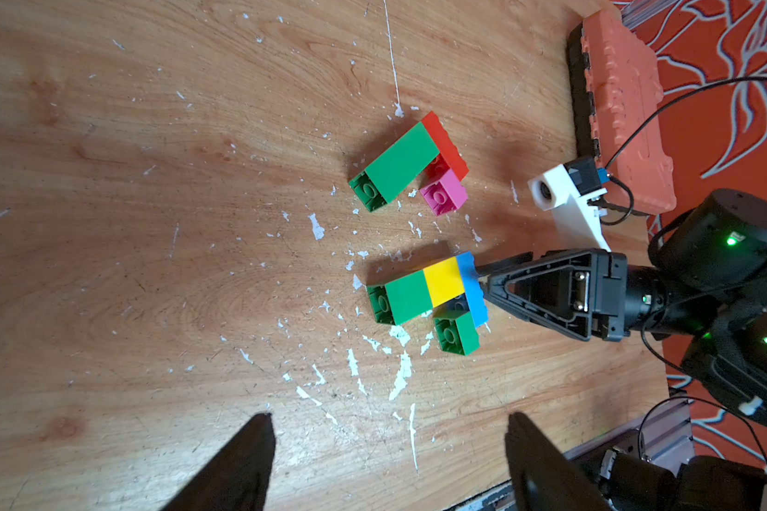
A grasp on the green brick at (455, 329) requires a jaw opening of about 3.5 cm.
